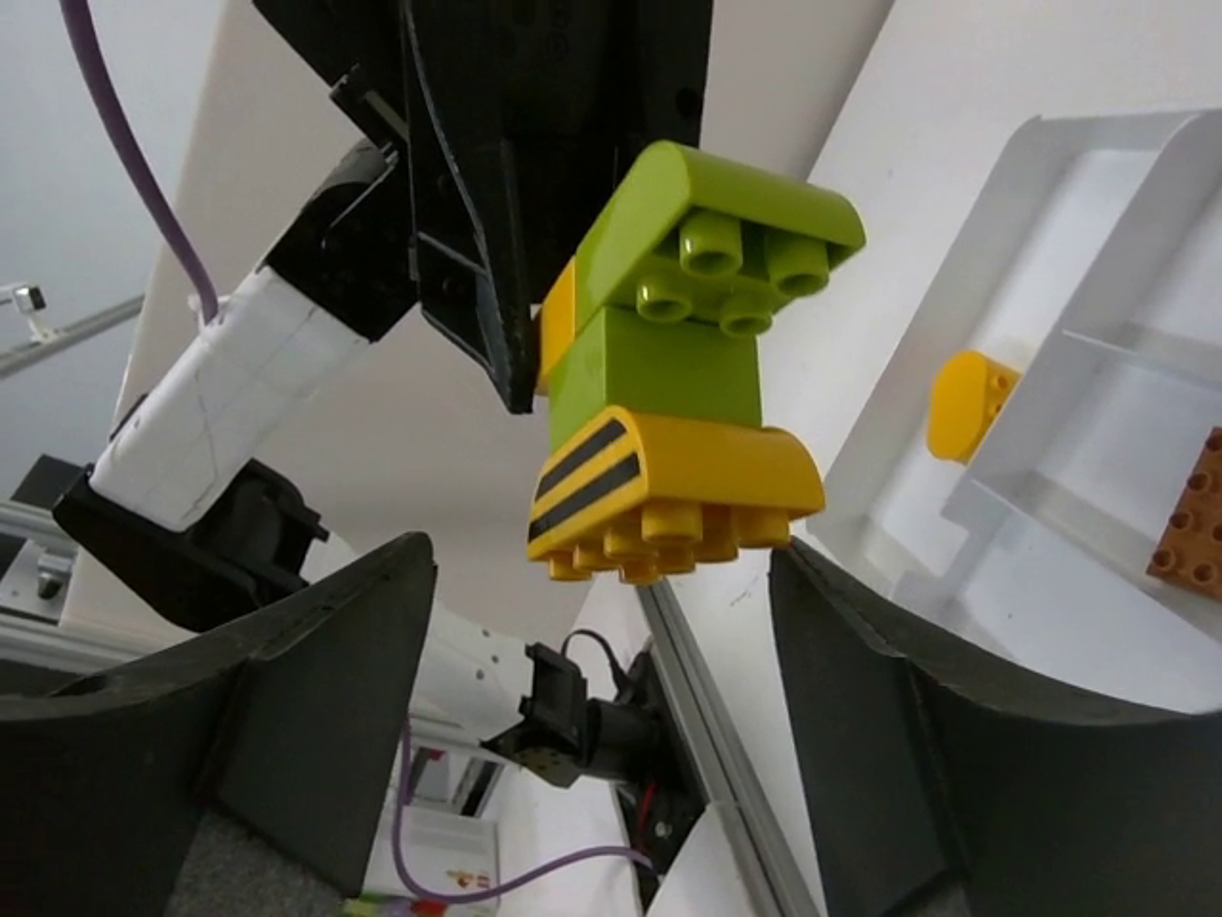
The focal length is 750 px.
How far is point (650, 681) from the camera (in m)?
0.672
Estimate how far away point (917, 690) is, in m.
0.074
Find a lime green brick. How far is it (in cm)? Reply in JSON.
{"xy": [676, 371], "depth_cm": 13.1}
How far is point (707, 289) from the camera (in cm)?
12.5
